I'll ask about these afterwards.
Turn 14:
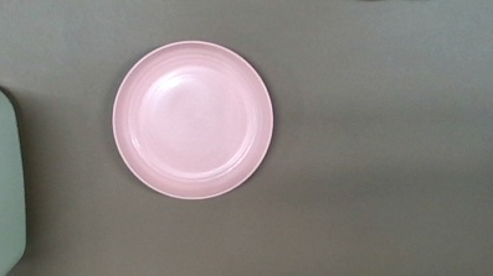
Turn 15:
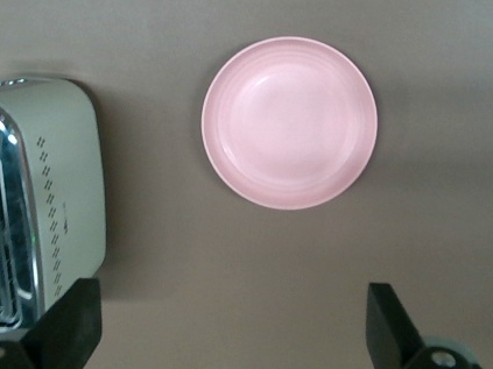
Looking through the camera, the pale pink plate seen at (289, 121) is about 53cm away.
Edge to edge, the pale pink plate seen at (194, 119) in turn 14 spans 20cm.
